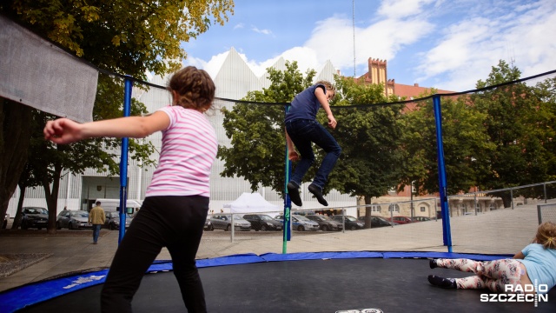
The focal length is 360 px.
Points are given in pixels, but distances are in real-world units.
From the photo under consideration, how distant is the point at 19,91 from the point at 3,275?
11.4 ft

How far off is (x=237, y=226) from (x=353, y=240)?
1.98 metres

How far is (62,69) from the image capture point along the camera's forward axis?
98.1 inches

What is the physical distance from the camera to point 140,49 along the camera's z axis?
18.0ft

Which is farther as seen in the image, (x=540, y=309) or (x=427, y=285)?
(x=427, y=285)

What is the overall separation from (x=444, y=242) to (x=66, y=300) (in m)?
3.49

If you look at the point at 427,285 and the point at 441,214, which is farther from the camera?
the point at 441,214

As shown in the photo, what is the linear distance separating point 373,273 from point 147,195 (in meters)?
2.11

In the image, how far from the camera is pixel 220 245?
450 cm

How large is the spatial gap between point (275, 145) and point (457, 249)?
290 cm

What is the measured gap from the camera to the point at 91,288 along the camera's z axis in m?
2.40

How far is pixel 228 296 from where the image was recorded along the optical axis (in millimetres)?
2119

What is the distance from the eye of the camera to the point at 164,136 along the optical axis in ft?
4.11

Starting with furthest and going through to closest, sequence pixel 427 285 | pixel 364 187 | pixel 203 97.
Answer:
pixel 364 187
pixel 427 285
pixel 203 97

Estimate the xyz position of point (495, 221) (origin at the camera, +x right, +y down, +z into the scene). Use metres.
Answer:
(4.10, 1.22, 6.88)

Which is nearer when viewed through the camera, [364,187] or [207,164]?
[207,164]

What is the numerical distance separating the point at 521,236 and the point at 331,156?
4.39m

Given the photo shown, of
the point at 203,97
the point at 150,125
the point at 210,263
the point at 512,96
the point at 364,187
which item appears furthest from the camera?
the point at 364,187

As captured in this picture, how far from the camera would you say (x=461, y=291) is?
2117mm

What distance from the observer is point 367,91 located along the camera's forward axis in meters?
13.8

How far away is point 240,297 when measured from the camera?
2078 millimetres

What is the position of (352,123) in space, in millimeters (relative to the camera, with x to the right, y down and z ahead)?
(937, -422, 4605)

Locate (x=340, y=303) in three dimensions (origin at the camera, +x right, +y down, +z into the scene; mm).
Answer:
(331, 769, 1917)
